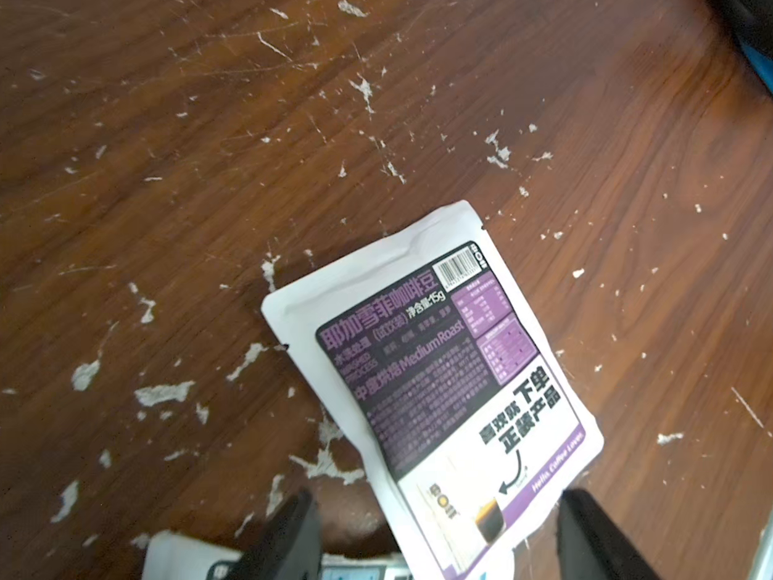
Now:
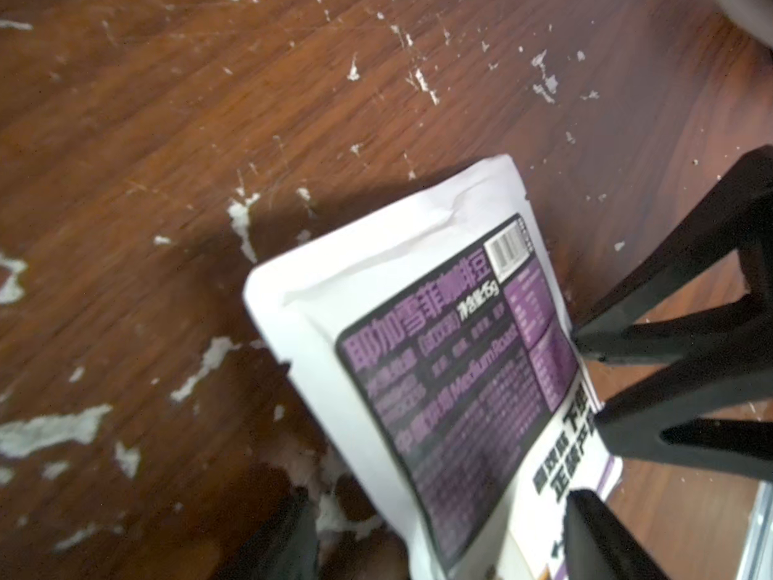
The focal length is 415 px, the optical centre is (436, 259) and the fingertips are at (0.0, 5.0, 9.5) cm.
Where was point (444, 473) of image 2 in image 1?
[392, 416]
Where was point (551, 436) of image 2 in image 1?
[499, 403]
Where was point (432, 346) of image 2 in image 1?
[384, 335]
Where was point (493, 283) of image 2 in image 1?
[441, 292]
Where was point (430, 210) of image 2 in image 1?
[390, 248]
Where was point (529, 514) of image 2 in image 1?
[475, 456]
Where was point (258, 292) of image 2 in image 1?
[269, 307]
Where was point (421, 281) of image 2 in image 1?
[377, 294]
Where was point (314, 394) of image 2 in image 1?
[304, 365]
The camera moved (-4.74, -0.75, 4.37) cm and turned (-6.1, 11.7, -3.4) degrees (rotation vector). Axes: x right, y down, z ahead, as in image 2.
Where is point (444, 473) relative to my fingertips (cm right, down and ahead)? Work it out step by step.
Same point in image 1: (392, 416)
Lens distortion: small
Corrected for the turn = (392, 416) rotated by (6.1, -11.7, 3.4) degrees = (298, 368)
Disparity in x = 298 − 444 = -146 px
Pixels from centre = 298 − 436 = -138 px
Depth = (focal length × move right − pixels from centre × move ahead) / disparity = (415 × (-4.74) − (-138) × 4.37) / (-146) = (-1967.1 − (-603.06)) / (-146) = -1364.04 / (-146) = 9.3 cm
Right of the camera ≈ 0.2 cm
Down from the camera ≈ 4.5 cm
Offset = (right, down, depth) − fingertips = (0.2, 4.5, 9.3) − (0.0, 5.0, 9.5) = (0.2, -0.5, -0.2) cm
Would the fingertips close on that exact spot? yes
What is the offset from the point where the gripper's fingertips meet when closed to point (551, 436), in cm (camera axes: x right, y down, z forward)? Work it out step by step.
Same point in image 1: (499, 403)
Lens distortion: small
Corrected for the turn = (499, 403) rotated by (6.1, -11.7, 3.4) degrees = (406, 355)
Disparity in x = 406 − 551 = -145 px
Pixels from centre = 406 − 436 = -30 px
Depth = (focal length × move right − pixels from centre × move ahead) / disparity = (415 × (-4.74) − (-30) × 4.37) / (-145) = (-1967.1 − (-131.1)) / (-145) = -1836 / (-145) = 12.7 cm
Right of the camera ≈ 3.5 cm
Down from the camera ≈ 5.0 cm
Offset = (right, down, depth) − fingertips = (3.5, 5.0, 12.7) − (0.0, 5.0, 9.5) = (3.5, 0.0, 3.2) cm
Would the fingertips close on that exact spot? no
